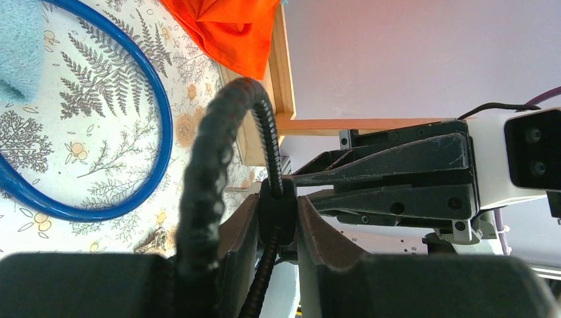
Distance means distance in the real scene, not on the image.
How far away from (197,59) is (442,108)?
1.950ft

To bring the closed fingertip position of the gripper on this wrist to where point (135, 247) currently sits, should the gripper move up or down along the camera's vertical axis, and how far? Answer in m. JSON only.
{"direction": "down", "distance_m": 0.075}

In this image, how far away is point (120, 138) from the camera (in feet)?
0.944

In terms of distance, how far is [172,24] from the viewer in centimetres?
35.3

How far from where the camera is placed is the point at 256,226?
12.9 centimetres

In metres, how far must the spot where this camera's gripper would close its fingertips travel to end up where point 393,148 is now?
0.086

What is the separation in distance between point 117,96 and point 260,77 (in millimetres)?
314

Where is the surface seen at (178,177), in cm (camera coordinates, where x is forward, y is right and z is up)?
(37.8, -13.7, -2.0)

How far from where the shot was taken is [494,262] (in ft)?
0.111

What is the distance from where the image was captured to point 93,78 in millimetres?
256

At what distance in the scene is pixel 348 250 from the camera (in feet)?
0.250

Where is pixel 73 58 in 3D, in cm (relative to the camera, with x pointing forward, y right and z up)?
(23.9, -17.7, 8.8)

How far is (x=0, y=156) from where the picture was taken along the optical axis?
0.601 ft

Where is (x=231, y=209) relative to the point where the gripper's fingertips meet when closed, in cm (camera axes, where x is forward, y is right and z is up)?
(36.8, -9.0, -6.8)

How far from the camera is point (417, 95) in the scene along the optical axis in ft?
2.285

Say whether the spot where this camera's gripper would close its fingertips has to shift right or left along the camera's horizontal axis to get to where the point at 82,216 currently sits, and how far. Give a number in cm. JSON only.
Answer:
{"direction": "left", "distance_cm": 16.9}

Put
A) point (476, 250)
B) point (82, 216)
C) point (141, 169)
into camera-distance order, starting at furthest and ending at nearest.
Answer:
point (476, 250) → point (141, 169) → point (82, 216)

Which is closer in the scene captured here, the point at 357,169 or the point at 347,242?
the point at 347,242

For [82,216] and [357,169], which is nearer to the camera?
[357,169]

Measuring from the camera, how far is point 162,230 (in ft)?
1.150

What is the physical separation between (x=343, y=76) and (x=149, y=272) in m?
0.746

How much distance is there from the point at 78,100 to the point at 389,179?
26.2 cm

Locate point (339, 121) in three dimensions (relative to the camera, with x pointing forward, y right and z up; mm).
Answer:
(574, 115, 81)

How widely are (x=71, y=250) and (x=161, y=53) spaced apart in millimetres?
230

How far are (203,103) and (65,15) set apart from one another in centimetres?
20.6

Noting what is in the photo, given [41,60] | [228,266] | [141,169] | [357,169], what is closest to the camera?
[228,266]

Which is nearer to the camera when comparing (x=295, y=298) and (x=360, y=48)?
(x=360, y=48)
